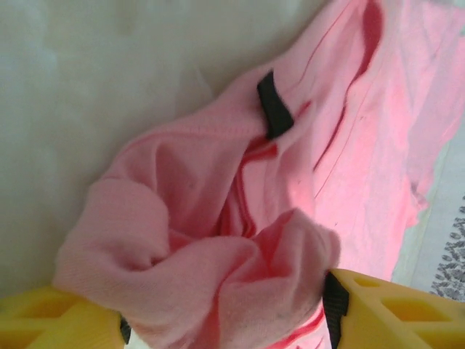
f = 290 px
Please provide the camera-relative position of the black tag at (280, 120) as an (x, y, z) triple in inches, using the convention x right, y down, z forward.
(0.8, -0.8, 4.2)
